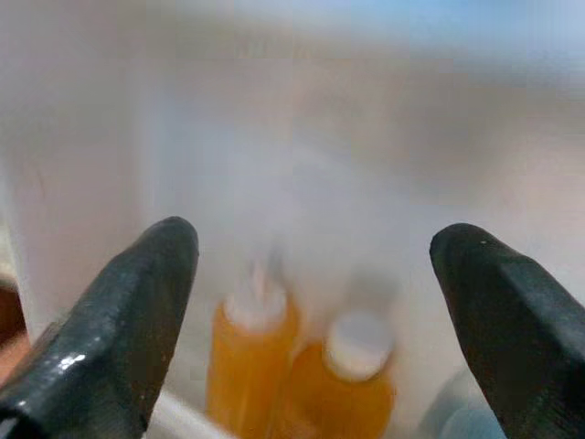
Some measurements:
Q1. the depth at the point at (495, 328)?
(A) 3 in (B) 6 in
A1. A

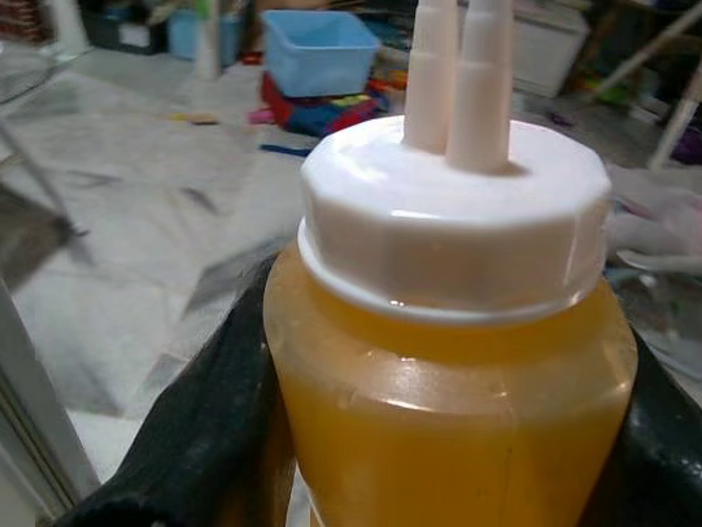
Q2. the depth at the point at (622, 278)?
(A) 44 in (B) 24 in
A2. A

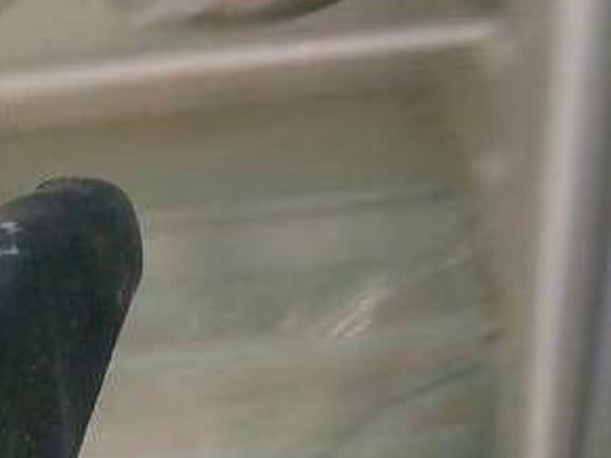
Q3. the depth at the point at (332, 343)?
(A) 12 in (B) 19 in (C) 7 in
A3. B

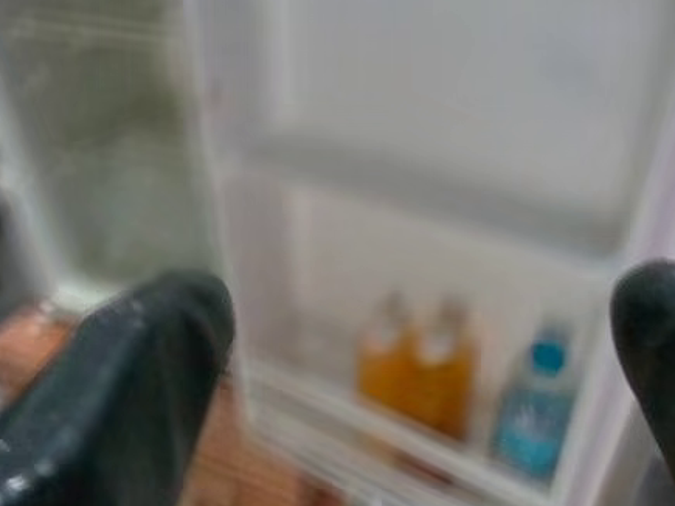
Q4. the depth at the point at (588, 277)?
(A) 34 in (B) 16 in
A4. B

